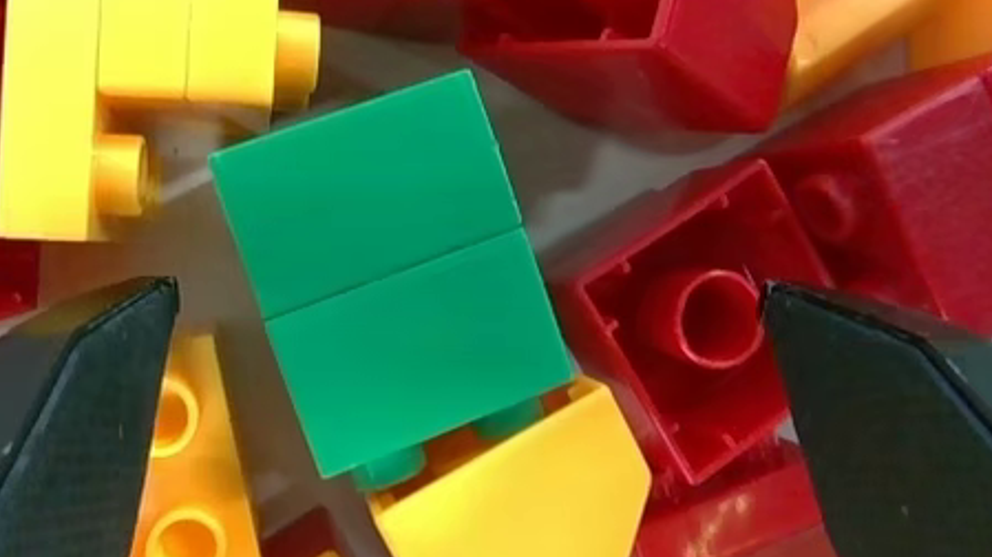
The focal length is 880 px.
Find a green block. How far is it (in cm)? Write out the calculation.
Position in the image: (345, 197)
Edges: (234, 239), (496, 144)
Apparent size = sqrt((496 - 234)**2 + (239 - 144)**2) = 279 px
Physical size ~ 3.0 cm
Depth = focal length * physical size / apparent size = 880 * 3.0 / 279 = 9.5 cm
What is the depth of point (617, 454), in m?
0.100
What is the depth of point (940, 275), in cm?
10.2
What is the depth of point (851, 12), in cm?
11.1
